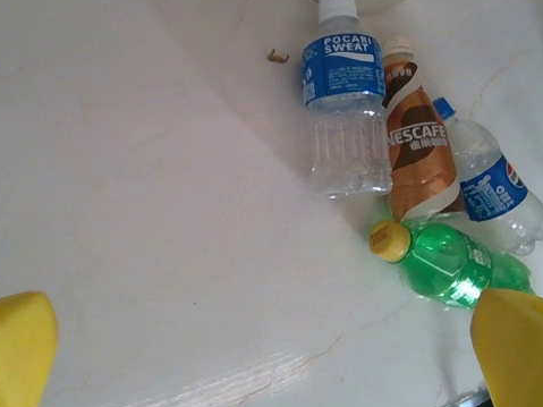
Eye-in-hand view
(1) How far to go forward till I'm level with the Pocari Sweat bottle at pixel (346, 103), in mm? Number only.
Solution: 237
(2) How far should the hand move laterally to line up with the Pocari Sweat bottle at pixel (346, 103), in mm? Number only. Count left as positive.
Solution: -62
